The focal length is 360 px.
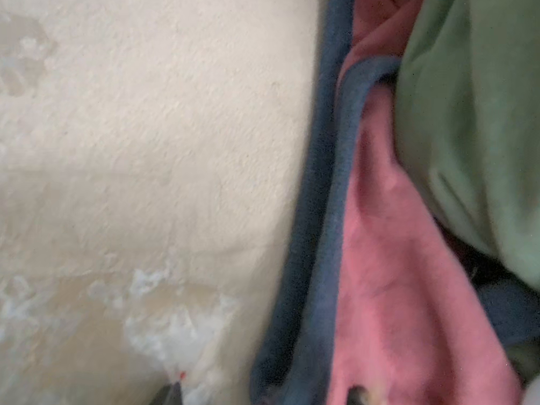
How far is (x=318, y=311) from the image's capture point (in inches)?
4.03

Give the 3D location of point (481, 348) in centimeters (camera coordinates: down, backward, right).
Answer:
(4.1, -10.8, 6.2)

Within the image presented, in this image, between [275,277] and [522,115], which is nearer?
[522,115]

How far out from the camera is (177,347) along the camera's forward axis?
102 millimetres

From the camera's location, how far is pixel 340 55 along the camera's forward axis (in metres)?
0.14

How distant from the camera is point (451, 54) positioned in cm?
10.2

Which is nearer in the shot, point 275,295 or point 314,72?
point 275,295

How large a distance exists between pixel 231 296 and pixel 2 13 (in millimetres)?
96

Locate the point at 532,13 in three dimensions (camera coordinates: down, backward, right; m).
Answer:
(-0.036, -0.075, 0.054)

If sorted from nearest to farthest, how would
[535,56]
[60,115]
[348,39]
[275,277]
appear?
[535,56], [60,115], [275,277], [348,39]

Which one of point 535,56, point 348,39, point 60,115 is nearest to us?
point 535,56

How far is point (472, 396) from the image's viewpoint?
110 mm

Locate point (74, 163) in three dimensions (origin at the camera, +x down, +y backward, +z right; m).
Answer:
(-0.010, -0.097, -0.053)

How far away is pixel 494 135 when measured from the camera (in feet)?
0.28

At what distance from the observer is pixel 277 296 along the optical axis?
11.7cm

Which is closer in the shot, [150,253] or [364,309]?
[150,253]

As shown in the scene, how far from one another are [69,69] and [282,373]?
0.10 metres

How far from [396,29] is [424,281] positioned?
3.40 inches

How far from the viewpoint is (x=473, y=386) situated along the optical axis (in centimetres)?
10.9

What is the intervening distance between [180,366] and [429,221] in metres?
0.09

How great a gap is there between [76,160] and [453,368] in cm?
12.5

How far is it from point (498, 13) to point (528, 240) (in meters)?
0.05

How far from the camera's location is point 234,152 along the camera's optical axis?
0.388ft
